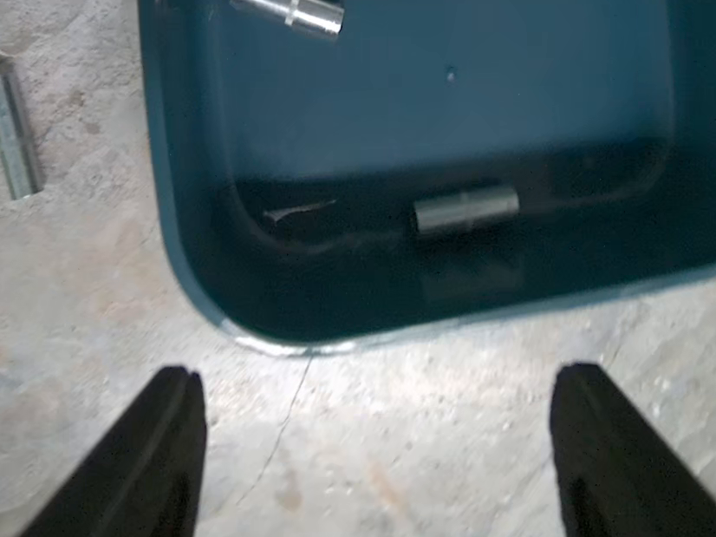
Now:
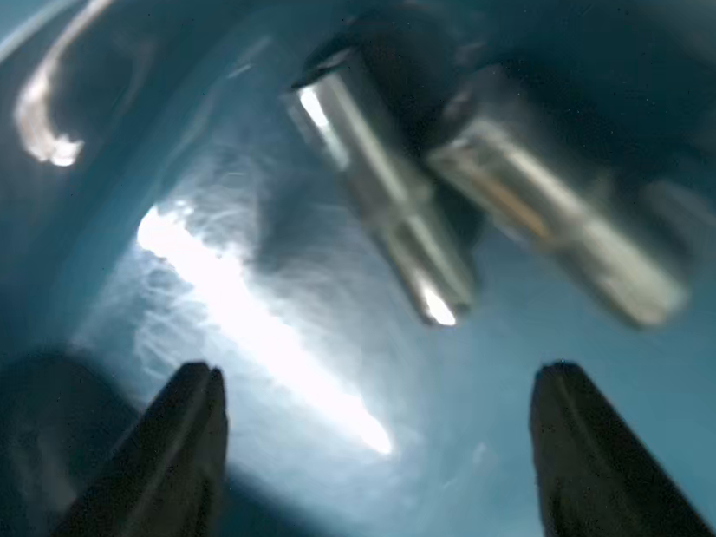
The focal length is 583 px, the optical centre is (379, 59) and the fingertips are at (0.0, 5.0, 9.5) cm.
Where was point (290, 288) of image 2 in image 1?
[282, 80]
